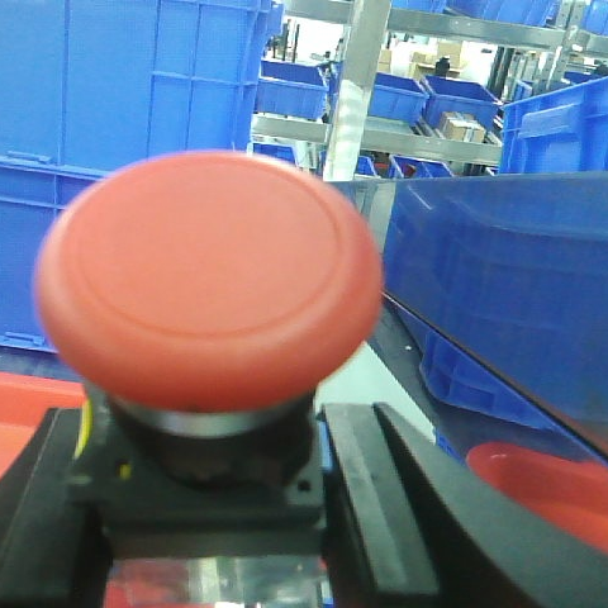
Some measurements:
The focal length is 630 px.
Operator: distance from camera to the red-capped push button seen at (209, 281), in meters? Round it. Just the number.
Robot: 0.08
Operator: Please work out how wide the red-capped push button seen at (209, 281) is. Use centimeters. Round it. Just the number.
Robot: 4
